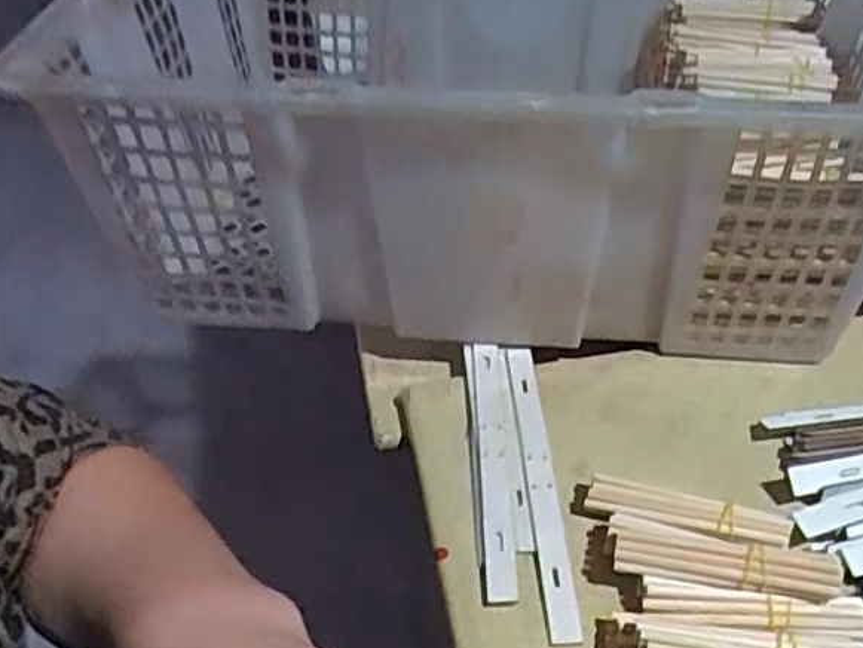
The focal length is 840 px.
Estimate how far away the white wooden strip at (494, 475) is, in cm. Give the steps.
Endpoints: (486, 346), (499, 605)
True span ≈ 14.0 cm
Apparent span = √((499 - 486)² + (605 - 346)²) = 259 px
Distance = focal length × true span / apparent span = 840 × 14.0 / 259 = 45.4 cm
